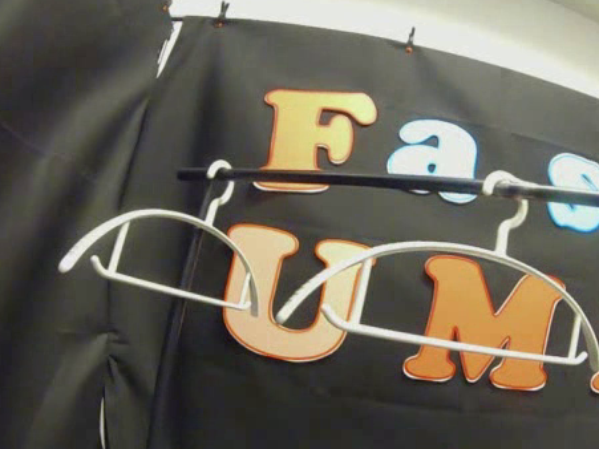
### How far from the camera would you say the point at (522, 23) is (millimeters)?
1613 millimeters.

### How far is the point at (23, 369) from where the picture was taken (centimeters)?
65.0 centimeters.

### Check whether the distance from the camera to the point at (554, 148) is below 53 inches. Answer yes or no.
Yes.

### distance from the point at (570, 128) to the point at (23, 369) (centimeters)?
141.8 centimeters.

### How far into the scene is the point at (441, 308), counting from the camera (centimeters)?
83.0 centimeters.

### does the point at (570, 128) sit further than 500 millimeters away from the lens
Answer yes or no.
Yes.

